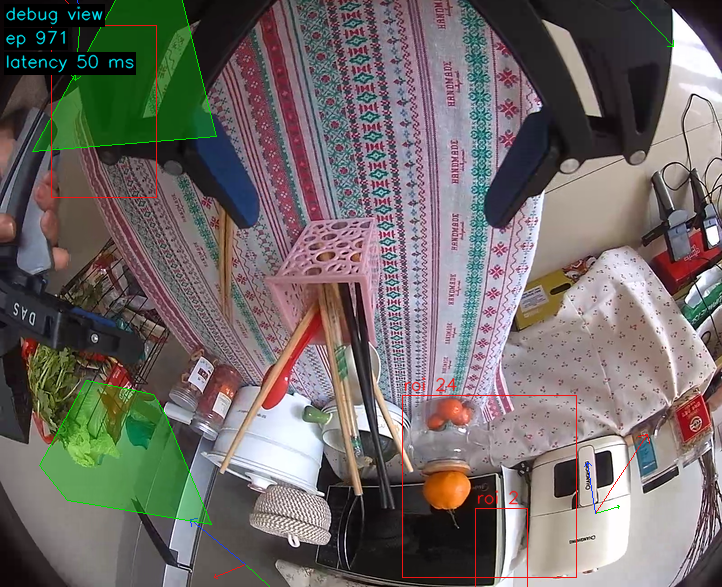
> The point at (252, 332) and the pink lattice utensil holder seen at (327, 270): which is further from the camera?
point at (252, 332)
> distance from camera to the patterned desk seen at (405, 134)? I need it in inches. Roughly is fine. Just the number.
8
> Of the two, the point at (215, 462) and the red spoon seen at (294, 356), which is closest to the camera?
red spoon seen at (294, 356)
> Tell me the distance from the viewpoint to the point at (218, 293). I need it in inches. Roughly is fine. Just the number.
14
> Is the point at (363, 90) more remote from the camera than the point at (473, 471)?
No
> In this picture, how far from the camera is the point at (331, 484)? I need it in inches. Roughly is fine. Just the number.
27
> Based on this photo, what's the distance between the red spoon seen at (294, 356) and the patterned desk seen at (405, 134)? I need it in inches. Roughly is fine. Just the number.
8
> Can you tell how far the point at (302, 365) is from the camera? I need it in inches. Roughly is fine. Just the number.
18
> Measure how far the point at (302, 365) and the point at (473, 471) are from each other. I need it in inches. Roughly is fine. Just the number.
17
